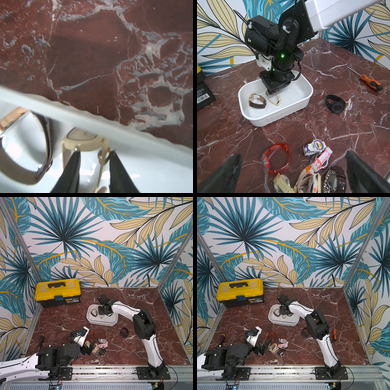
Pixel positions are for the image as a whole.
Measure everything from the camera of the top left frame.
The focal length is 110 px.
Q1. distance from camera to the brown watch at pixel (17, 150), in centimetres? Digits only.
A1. 12.3

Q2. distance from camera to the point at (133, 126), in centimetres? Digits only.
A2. 11.5

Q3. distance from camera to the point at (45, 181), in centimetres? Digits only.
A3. 12.3

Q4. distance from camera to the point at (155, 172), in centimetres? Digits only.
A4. 11.2

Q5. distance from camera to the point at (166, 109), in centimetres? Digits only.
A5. 11.3

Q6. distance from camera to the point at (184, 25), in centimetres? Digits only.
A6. 10.9

